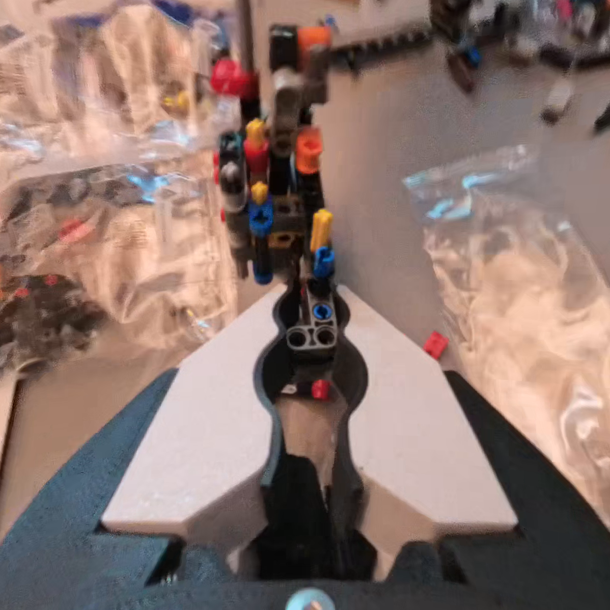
lens-to-pixel (131, 313) distance = 21.0 cm
pixel (377, 0) observed depth = 24.1 cm
lens-to-pixel (113, 458) distance = 7.2 cm
pixel (249, 178) z-depth = 12.8 cm
estimated depth of pixel (83, 9) = 26.3 cm
range to pixel (524, 25) = 21.2 cm
